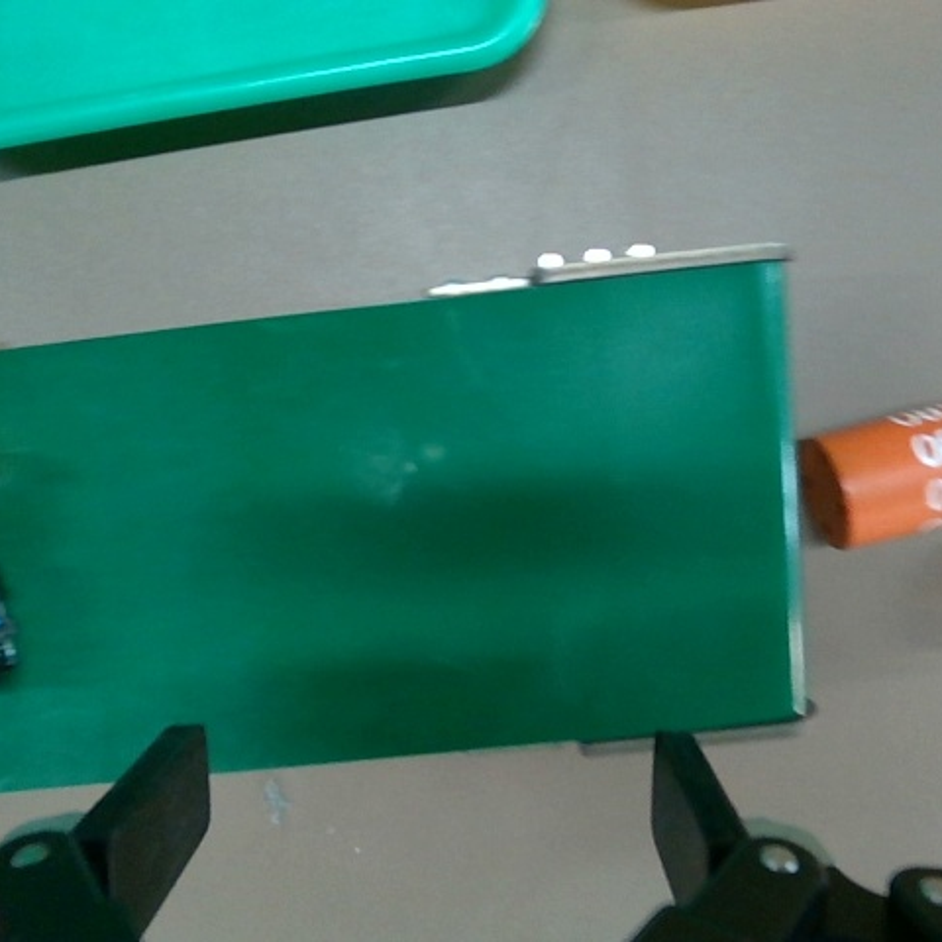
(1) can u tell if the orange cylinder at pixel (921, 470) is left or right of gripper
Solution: right
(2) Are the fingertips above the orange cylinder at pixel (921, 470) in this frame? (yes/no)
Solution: no
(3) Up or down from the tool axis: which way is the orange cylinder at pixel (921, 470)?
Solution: up
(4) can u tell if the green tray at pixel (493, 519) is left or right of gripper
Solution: right
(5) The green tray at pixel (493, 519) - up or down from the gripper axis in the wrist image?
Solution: up
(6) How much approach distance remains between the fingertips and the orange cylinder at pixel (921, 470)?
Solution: ~10.8cm
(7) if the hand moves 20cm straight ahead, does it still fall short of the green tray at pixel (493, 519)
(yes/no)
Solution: no
